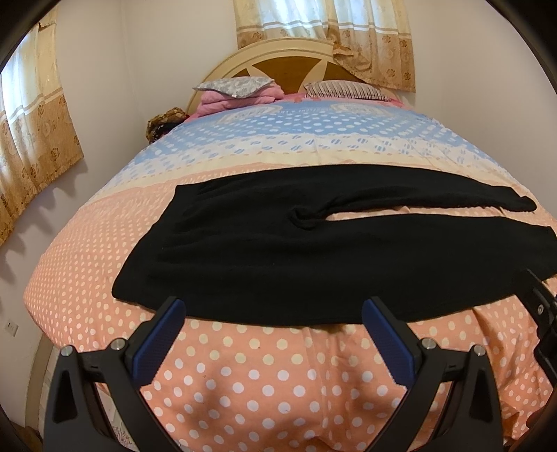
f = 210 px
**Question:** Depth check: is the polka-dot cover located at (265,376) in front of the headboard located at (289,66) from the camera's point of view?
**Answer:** yep

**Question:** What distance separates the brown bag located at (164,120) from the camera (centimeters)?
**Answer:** roughly 130.9 centimeters

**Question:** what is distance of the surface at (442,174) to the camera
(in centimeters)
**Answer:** roughly 29.7 centimeters

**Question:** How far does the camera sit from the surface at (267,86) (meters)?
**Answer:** roughly 1.112 meters

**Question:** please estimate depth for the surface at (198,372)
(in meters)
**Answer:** roughly 0.145 meters

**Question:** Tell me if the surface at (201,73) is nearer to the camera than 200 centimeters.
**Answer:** yep

